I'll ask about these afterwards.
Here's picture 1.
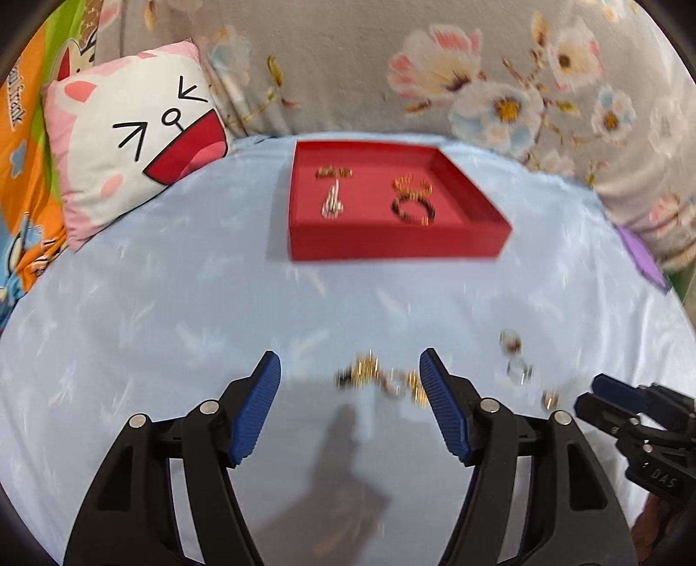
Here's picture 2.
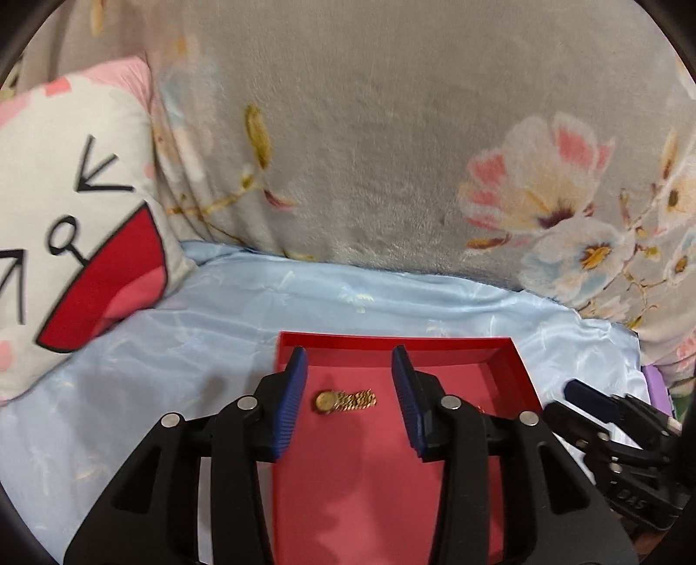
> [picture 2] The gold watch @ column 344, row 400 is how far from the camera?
0.217m.
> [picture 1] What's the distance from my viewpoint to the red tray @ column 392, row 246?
0.256m.
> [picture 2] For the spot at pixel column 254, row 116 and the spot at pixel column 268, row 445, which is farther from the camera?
The spot at pixel column 254, row 116.
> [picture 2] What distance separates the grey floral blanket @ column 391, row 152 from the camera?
0.238m.
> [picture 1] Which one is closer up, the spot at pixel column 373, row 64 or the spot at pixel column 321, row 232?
The spot at pixel column 321, row 232.
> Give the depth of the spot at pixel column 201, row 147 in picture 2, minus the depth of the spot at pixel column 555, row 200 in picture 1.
-0.158m.
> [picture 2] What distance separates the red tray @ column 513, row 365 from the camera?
0.239m.
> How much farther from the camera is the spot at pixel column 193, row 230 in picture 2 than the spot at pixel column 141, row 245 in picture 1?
0.077m.
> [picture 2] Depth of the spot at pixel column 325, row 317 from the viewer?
0.280m.
